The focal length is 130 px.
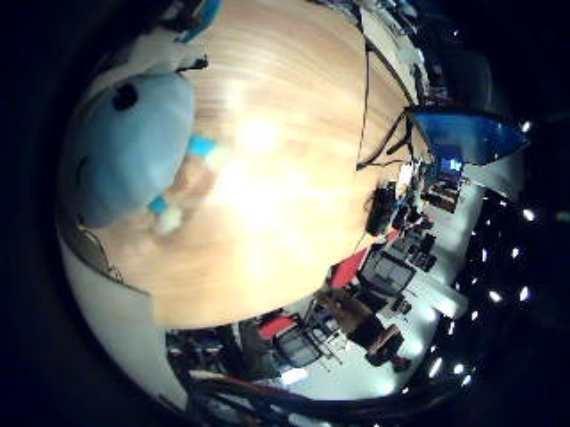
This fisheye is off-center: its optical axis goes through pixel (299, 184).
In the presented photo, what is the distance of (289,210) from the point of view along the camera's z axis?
0.681 ft

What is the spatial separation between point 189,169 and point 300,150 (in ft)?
0.470

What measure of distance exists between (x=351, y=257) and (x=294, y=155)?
3.612 ft

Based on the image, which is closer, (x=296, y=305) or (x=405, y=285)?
(x=405, y=285)

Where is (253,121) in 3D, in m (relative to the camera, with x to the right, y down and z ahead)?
(-0.053, -0.088, 0.139)

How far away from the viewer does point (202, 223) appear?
142 mm

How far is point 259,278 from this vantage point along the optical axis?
220mm

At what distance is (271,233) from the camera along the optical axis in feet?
0.667

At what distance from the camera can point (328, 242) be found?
11.61 inches

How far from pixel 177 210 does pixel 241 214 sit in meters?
0.082

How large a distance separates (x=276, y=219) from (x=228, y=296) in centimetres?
18.3

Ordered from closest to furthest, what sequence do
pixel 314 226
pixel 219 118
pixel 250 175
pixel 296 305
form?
pixel 219 118, pixel 250 175, pixel 314 226, pixel 296 305

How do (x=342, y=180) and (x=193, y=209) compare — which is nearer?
(x=193, y=209)

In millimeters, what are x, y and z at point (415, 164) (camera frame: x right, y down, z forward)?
(748, -204, 655)

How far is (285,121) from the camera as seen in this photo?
0.159 meters

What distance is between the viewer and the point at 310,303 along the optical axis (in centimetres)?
197.8

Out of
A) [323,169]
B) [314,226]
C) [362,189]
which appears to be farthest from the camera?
[362,189]

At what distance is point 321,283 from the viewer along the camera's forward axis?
1.166 feet

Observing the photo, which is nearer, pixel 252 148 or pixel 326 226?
pixel 252 148

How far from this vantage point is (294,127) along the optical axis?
16.8 cm

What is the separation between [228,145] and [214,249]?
142 millimetres

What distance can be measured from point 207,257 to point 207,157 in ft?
0.451

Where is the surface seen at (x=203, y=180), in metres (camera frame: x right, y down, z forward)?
(-0.108, -0.018, 0.131)
